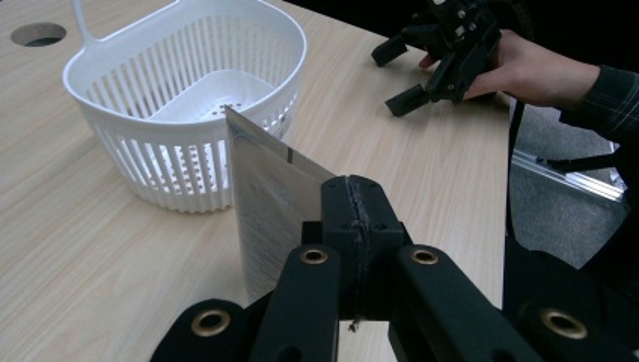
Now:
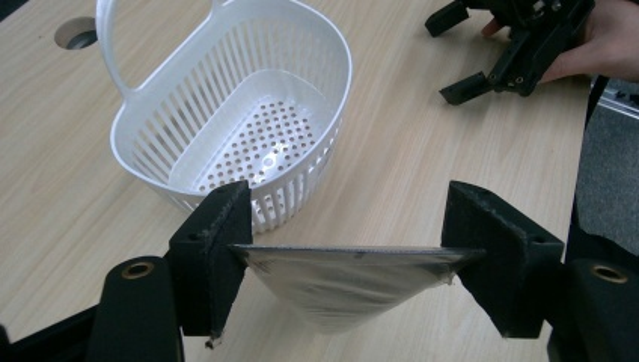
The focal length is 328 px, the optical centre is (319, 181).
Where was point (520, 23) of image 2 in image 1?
[447, 46]
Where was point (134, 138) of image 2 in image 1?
[88, 87]
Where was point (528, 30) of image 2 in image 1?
[454, 51]
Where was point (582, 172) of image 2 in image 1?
[518, 225]
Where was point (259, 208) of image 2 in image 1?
[212, 163]
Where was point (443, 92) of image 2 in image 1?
[388, 103]
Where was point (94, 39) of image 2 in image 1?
[54, 44]
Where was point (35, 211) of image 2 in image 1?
out of view
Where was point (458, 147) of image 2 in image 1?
[404, 149]
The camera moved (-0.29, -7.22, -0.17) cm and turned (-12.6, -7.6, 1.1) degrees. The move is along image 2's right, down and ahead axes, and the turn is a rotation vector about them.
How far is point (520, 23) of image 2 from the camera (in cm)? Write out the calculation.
Same point in image 1: (447, 46)
Lens distortion: small
Without the rotation = (447, 46) rotated by (12.6, 7.6, -1.1) degrees = (518, -66)
Shift in y = -66 - 23 = -89 px
Pixels from centre = -66 - 181 = -247 px
Depth = (focal length * move down - pixels from centre * move ahead) / shift = (328 * (-7.22) - (-247) * (-0.17)) / (-89) = (-2368.16 - 41.99) / (-89) = -2410.15 / (-89) = 27.1 cm
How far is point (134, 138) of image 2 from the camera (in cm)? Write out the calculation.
Same point in image 1: (88, 87)
Lens distortion: small
Without the rotation = (88, 87) rotated by (12.6, 7.6, -1.1) degrees = (129, 18)
Shift in y = 18 - 138 = -120 px
Pixels from centre = 18 - 181 = -163 px
Depth = (focal length * move down - pixels from centre * move ahead) / shift = (328 * (-7.22) - (-163) * (-0.17)) / (-120) = (-2368.16 - 27.71) / (-120) = -2395.87 / (-120) = 20.0 cm
